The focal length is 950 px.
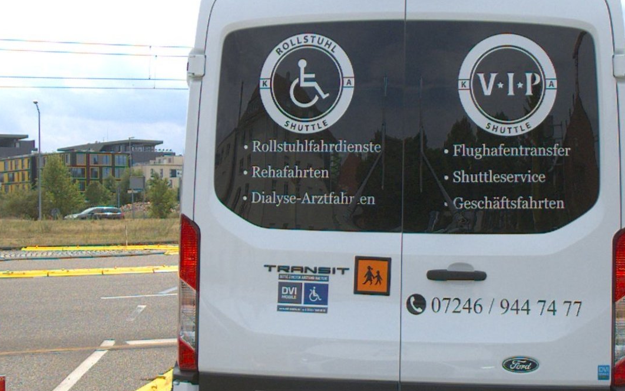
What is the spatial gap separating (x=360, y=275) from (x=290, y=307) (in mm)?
311

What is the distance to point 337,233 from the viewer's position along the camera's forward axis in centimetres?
389

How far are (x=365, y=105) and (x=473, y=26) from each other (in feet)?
1.74

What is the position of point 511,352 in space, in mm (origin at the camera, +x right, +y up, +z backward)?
(780, -584, -3717)

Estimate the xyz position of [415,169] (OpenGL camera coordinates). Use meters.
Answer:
(0.41, 0.10, -3.78)

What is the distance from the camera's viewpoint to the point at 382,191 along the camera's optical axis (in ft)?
12.6

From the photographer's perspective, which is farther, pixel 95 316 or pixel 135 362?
pixel 95 316

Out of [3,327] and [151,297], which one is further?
[151,297]

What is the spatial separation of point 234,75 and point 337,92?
478 millimetres

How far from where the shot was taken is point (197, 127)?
4.00 metres

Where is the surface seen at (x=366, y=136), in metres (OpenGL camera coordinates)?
(0.22, 0.23, -3.91)

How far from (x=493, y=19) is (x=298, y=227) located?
1.13 metres

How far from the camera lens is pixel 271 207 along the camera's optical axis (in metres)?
4.01

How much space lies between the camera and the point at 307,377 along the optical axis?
3840mm

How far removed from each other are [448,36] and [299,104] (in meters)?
0.66

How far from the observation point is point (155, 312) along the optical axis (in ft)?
41.6

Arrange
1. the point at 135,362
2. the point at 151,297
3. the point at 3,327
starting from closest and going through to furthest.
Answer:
the point at 135,362
the point at 3,327
the point at 151,297

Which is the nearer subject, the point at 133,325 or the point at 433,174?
the point at 433,174

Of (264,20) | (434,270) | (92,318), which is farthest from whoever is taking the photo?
(92,318)

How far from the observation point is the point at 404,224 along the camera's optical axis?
3.87 m

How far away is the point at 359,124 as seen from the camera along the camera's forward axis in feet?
12.8

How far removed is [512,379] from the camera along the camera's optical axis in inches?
149

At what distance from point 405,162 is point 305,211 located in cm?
45
